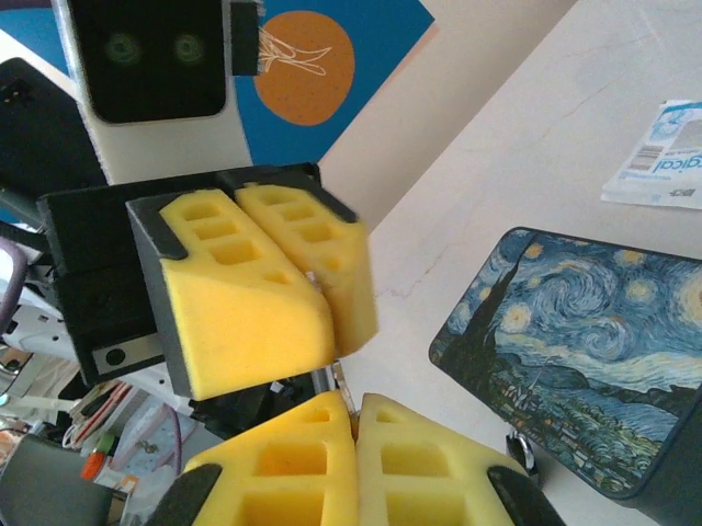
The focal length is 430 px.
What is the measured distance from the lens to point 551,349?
25.9cm

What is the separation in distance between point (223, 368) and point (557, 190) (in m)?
0.43

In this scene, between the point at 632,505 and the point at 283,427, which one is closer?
the point at 283,427

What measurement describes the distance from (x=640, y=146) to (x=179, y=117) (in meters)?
0.40

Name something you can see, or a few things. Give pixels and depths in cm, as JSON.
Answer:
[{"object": "starry-night tin box", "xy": [591, 351], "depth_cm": 23.9}]

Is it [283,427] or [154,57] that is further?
[154,57]

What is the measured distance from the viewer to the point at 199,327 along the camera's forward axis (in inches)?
3.57

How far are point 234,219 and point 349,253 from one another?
32 mm

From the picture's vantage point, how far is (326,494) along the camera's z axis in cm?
5.7

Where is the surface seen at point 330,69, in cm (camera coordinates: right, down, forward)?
(-2.8, -29.8, 66.2)

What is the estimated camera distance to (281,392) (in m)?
0.55

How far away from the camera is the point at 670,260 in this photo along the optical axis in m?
0.23

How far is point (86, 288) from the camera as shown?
0.13 metres

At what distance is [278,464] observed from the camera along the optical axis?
73 millimetres

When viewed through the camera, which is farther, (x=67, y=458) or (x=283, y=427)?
(x=67, y=458)

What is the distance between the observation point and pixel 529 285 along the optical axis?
0.30 meters

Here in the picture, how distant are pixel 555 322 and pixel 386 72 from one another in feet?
1.77

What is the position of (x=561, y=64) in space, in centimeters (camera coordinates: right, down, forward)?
(27.9, -26.2, 56.2)
